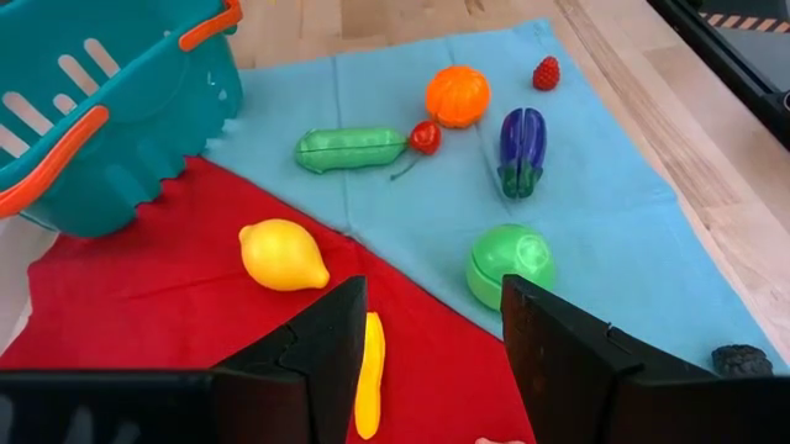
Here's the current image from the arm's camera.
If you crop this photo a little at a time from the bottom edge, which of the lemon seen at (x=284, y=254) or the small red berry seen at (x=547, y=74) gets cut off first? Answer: the lemon
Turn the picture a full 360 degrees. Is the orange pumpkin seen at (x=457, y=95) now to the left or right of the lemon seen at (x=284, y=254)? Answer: right
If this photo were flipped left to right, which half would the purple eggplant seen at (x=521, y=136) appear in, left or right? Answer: left
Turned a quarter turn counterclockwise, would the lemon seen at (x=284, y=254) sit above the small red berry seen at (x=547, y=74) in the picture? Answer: no
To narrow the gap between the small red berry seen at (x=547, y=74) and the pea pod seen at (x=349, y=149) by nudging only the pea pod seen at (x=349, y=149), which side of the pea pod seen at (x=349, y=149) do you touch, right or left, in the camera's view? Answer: left
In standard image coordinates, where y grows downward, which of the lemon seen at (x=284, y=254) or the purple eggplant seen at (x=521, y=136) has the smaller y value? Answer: the purple eggplant
